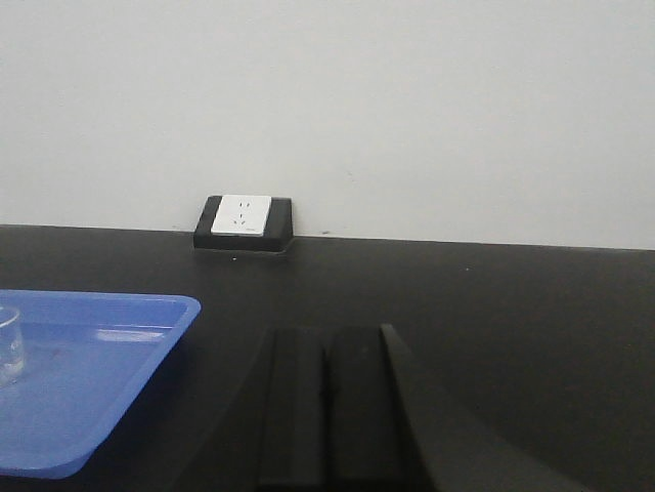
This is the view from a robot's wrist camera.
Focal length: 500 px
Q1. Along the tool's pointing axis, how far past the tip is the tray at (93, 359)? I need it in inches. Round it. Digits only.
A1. 12

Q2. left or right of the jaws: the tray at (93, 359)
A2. left

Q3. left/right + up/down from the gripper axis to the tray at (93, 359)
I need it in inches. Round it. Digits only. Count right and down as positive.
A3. (-9, 9)

